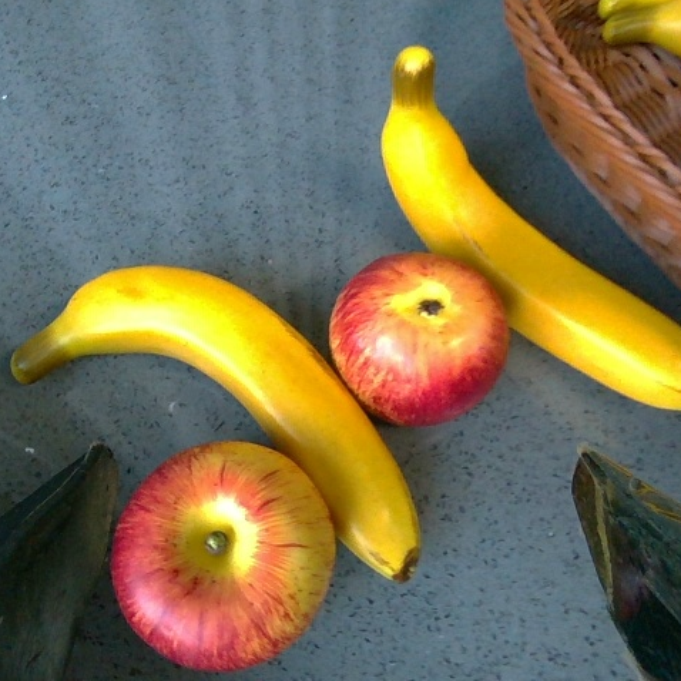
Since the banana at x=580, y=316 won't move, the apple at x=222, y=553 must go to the right in the image to meet it.
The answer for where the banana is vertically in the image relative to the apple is up.
